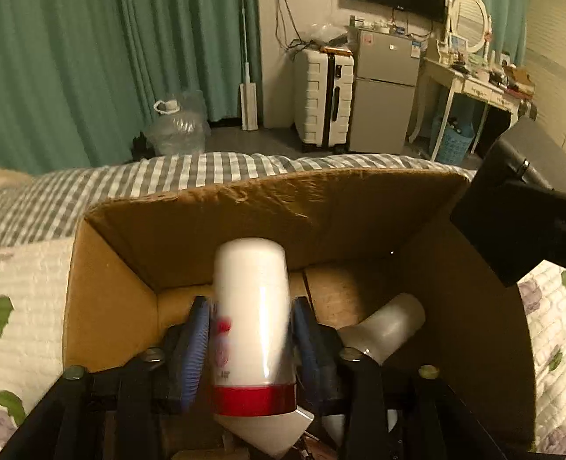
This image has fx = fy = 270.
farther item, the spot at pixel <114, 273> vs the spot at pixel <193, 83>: the spot at pixel <193, 83>
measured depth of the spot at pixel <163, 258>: 14.3cm
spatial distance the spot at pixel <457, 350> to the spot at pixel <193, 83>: 201.9cm
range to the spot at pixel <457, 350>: 15.0cm
